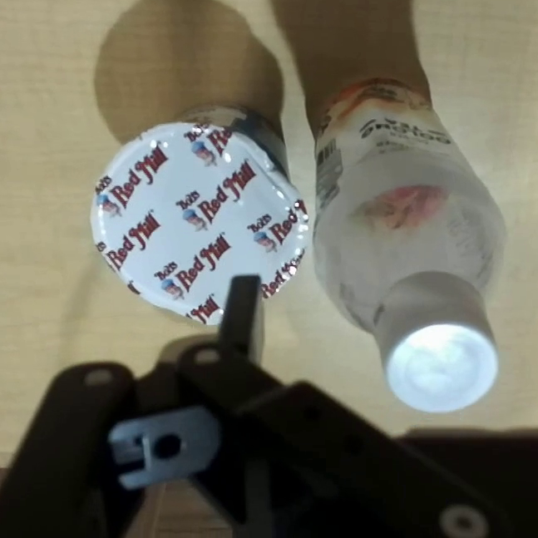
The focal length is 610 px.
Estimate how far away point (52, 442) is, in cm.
9.2
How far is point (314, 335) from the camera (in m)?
0.41
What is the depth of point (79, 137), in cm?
34.3
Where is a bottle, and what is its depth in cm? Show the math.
Location: (410, 223)
Edge pixels: (313, 243), (501, 247)
Span in pixels = sqrt((501 - 313)^2 + (247 - 243)^2) = 188 px
True span: about 6.1 cm
Depth = focal length * true span / span in pixels = 610 * 6.1 / 188 = 19.8 cm
